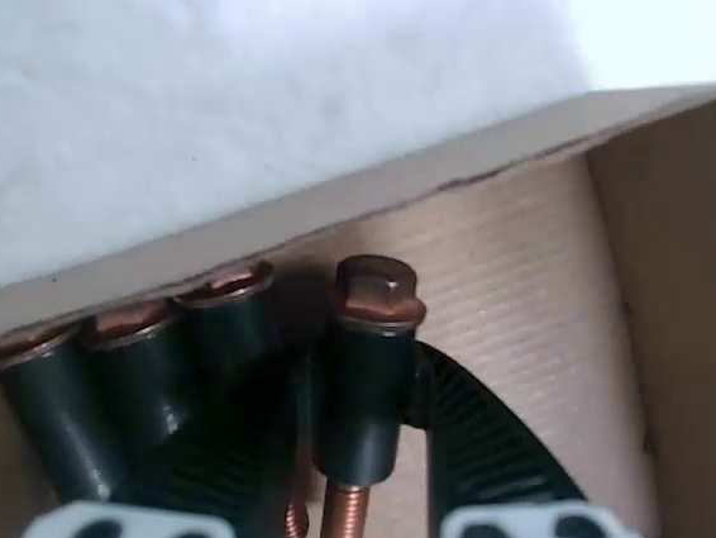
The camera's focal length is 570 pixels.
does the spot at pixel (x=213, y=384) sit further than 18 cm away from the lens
No.
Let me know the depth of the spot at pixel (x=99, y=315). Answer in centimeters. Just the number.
10.7
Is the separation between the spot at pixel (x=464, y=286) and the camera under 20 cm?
Yes.
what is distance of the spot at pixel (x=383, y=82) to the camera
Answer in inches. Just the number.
5.0
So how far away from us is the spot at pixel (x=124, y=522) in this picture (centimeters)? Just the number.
7.6
